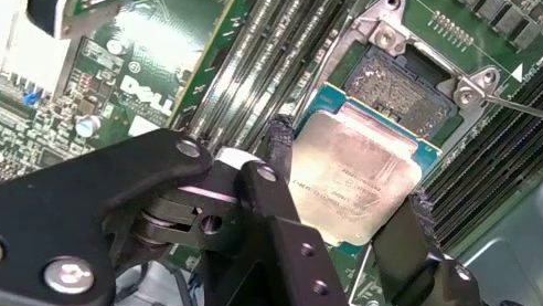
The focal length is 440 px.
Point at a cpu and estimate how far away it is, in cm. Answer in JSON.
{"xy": [357, 167], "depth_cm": 14.1}
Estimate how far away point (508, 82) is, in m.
0.200
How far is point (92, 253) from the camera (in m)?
0.066
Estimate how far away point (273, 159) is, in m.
0.125
